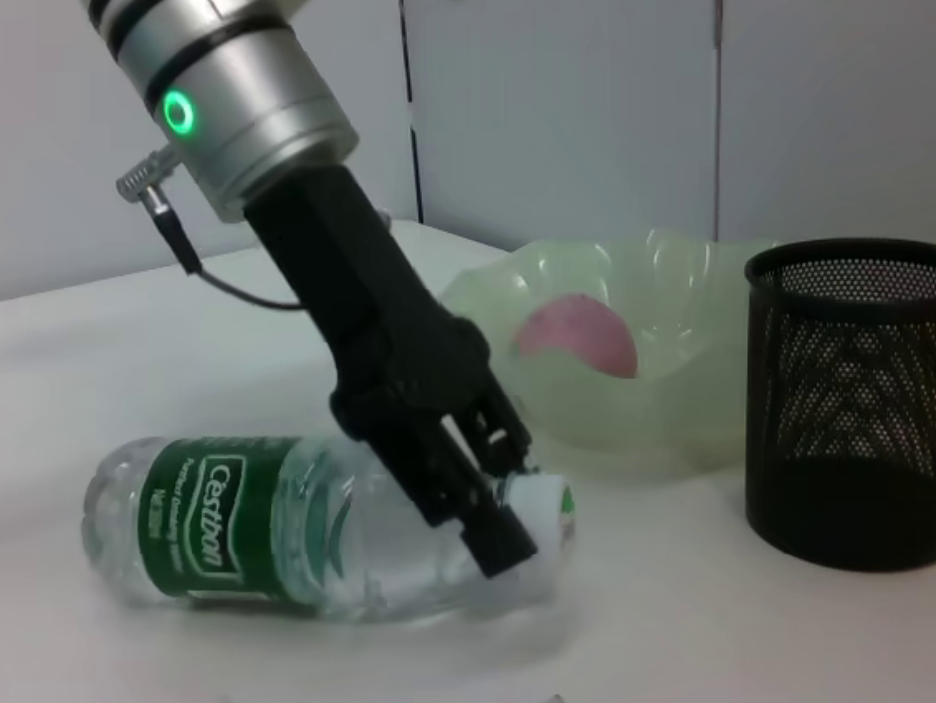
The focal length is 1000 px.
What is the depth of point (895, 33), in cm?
47.4
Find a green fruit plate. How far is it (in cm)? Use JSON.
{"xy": [662, 334], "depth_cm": 58.7}
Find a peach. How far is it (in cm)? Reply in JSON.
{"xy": [579, 334], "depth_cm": 50.7}
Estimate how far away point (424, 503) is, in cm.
29.8
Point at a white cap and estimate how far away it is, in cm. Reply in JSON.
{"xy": [549, 505], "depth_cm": 32.8}
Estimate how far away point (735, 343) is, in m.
0.413
